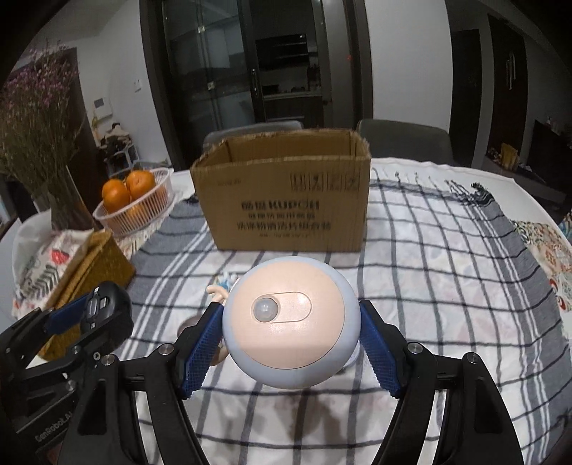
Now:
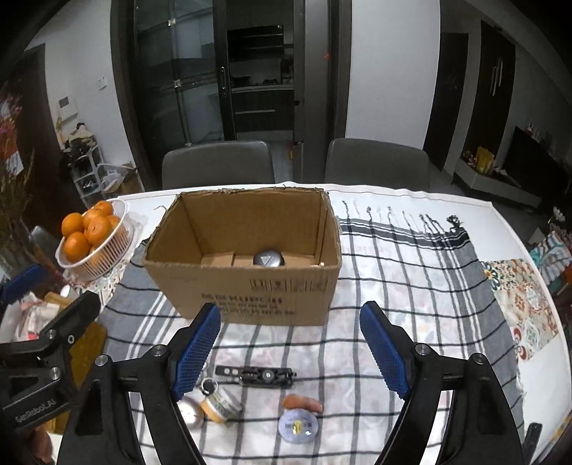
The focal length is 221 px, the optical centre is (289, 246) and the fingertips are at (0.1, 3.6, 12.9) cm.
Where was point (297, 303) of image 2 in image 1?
[333, 209]
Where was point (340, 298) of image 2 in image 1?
[375, 232]
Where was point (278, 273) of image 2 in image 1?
[316, 163]
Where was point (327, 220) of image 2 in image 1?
[357, 144]
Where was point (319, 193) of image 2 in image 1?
[349, 133]
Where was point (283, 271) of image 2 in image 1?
[320, 161]
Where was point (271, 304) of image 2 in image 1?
[308, 212]
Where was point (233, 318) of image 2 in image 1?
[271, 240]
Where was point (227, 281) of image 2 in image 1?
[268, 178]
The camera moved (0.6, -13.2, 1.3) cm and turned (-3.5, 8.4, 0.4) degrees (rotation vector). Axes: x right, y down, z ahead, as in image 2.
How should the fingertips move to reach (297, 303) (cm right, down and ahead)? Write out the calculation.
In image 1: (333, 209)
Lens distortion: small
Corrected for the turn = (333, 209) rotated by (3.5, -8.4, -0.4) degrees = (300, 196)
Disparity in y = 196 - 303 = -107 px
Pixels from centre = 196 - 246 = -50 px
Depth = (focal length · move down - pixels from centre · move ahead) / disparity = (221 · (-13.2) - (-50) · 1.3) / (-107) = (-2917.2 - (-65)) / (-107) = -2852.2 / (-107) = 26.7 cm
Right of the camera ≈ 1.0 cm
Down from the camera ≈ 7.1 cm
Offset = (right, down, depth) - fingertips = (1.0, 7.1, 26.7) - (0.1, 3.6, 12.9) = (0.9, 3.5, 13.8) cm
Would closing now pinch that exact spot? no
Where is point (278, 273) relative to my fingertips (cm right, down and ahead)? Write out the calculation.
In image 1: (316, 163)
Lens distortion: small
Corrected for the turn = (316, 163) rotated by (3.5, -8.4, -0.4) degrees = (283, 148)
Disparity in y = 148 - 273 = -125 px
Pixels from centre = 148 - 246 = -98 px
Depth = (focal length · move down - pixels from centre · move ahead) / disparity = (221 · (-13.2) - (-98) · 1.3) / (-125) = (-2917.2 - (-127.4)) / (-125) = -2789.8 / (-125) = 22.3 cm
Right of the camera = (x - centre x) · depth / focal length = (278 - 289) · 22.3 / 221 = -1.1 cm
Down from the camera = (y - centre y) · depth / focal length = (273 - 246) · 22.3 / 221 = 2.7 cm
Offset = (right, down, depth) - fingertips = (-1.1, 2.7, 22.3) - (0.1, 3.6, 12.9) = (-1.2, -0.9, 9.4) cm
Would closing now pinch that exact spot? no
